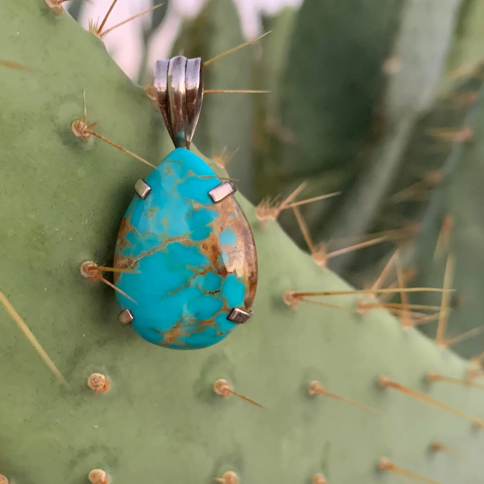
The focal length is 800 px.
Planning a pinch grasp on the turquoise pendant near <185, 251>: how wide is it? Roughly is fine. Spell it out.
two centimetres
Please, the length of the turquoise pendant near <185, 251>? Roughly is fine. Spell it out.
four centimetres
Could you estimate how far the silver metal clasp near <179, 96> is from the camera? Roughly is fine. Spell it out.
eleven centimetres
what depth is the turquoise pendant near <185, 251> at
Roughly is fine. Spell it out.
ten centimetres
